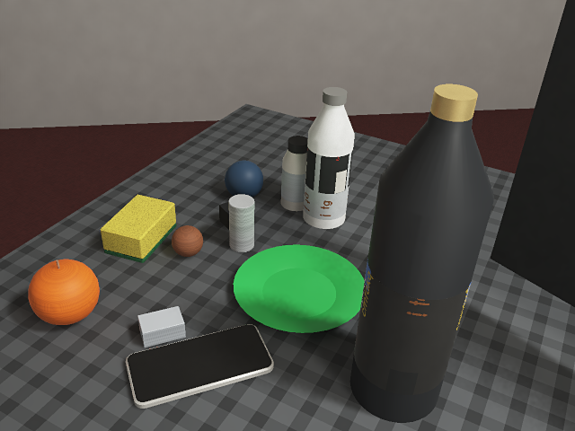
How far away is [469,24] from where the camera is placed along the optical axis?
10.406 ft

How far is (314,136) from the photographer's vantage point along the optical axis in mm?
739

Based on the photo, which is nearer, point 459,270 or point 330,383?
point 459,270

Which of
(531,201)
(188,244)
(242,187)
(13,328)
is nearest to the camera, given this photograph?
(531,201)

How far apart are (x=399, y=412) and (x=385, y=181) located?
23.0 cm

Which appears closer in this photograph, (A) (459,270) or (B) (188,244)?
(A) (459,270)

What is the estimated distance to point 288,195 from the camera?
0.825 meters

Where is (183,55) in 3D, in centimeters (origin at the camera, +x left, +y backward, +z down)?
(53.6, -299.5, -82.9)

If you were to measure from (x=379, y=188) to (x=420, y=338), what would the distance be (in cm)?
13.4

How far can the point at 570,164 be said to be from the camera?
0.533 meters

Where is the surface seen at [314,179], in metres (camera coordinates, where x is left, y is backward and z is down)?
(-0.035, -0.767, -0.048)

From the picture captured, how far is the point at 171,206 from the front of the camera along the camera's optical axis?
76.6 cm

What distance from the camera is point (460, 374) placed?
0.596 m

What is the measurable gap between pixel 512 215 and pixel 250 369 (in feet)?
1.024

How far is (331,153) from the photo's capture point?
0.737 meters

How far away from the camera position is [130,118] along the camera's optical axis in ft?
10.296

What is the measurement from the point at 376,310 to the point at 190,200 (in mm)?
433
